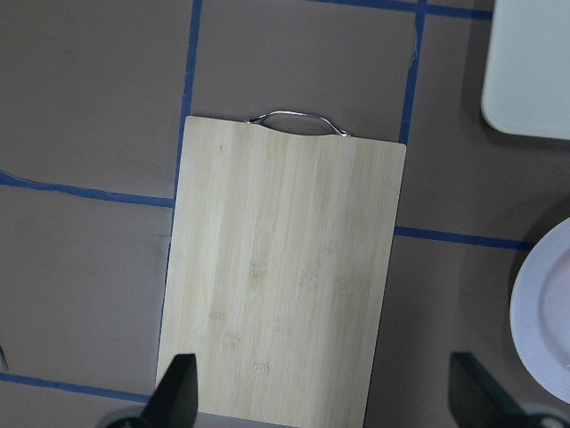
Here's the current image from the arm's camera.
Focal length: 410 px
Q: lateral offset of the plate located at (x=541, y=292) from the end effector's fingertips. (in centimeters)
Right by 26 centimeters.
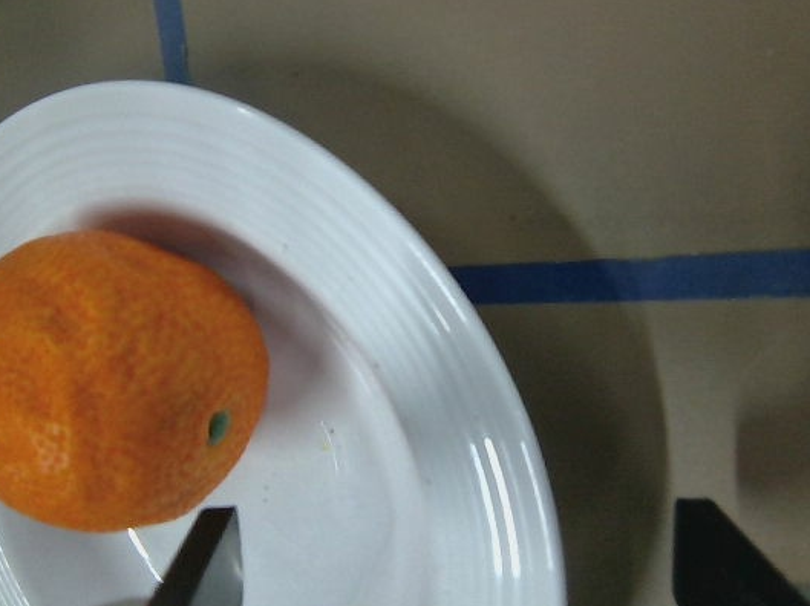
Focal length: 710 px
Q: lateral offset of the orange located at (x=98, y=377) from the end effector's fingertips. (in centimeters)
Left by 7 centimeters.
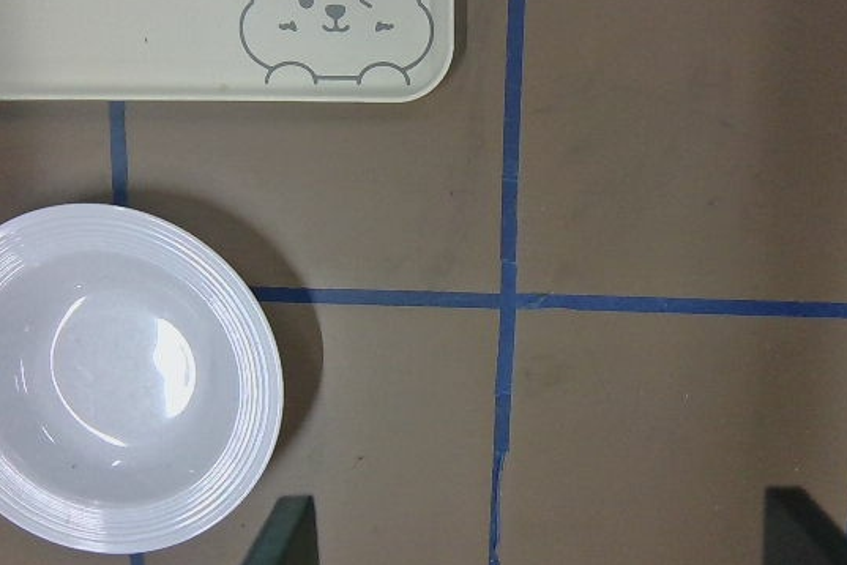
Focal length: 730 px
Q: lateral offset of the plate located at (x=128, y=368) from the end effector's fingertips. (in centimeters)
Left by 24 centimeters.
